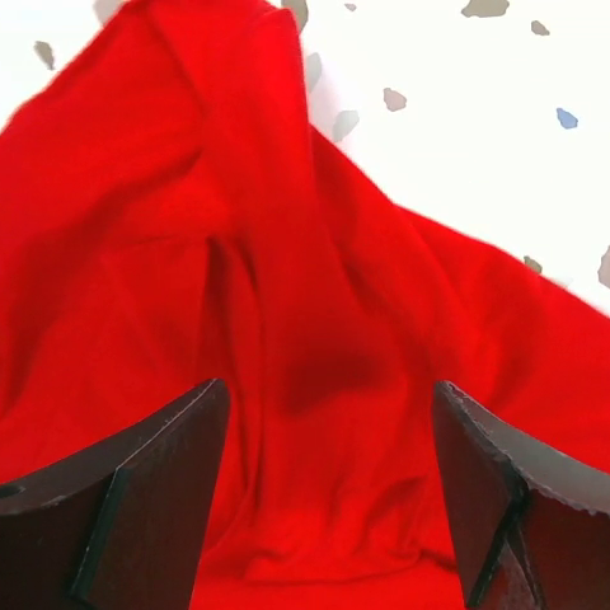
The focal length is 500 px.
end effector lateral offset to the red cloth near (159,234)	left: 7 centimeters
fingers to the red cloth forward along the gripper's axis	8 centimeters
